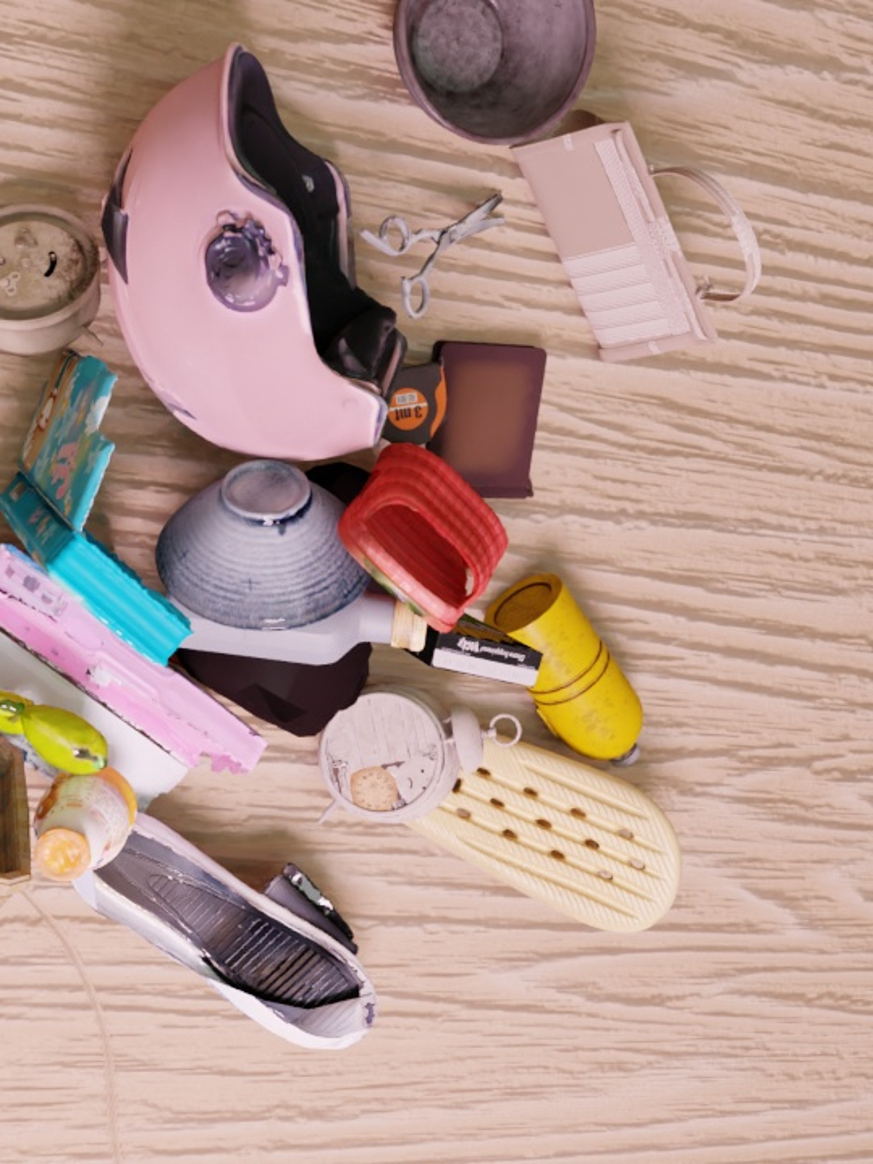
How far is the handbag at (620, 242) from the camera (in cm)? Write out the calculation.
Endpoints: (601, 123), (700, 344)
Physical size ≈ 16.5 cm
Size in pixels = √((700 − 601)² + (344 − 123)²) = 242 px
Focal length ≈ 1480 px
Distance from the camera = focal length × physical size ÷ size in pixels = 1480 × 16.5 ÷ 242 = 100.9 cm
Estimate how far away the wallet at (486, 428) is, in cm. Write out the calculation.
Endpoints: (486, 343), (486, 498)
Physical size ≈ 11.6 cm
Size in pixels = 498 − 343 = 155 px
Distance from the camera = focal length × physical size ÷ size in pixels = 1480 × 11.6 ÷ 155 = 110.8 cm
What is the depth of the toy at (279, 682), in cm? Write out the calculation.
Endpoints: (367, 474), (208, 689)
Physical size ≈ 18.4 cm
Size in pixels = √((367 − 208)² + (689 − 474)²) = 267 px
Distance from the camera = focal length × physical size ÷ size in pixels = 1480 × 18.4 ÷ 267 = 102.0 cm
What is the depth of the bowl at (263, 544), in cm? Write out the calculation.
Endpoints: (160, 578), (371, 578)
Physical size ≈ 12.9 cm
Size in pixels = 371 − 160 = 211 px
Distance from the camera = focal length × physical size ÷ size in pixels = 1480 × 12.9 ÷ 211 = 90.5 cm
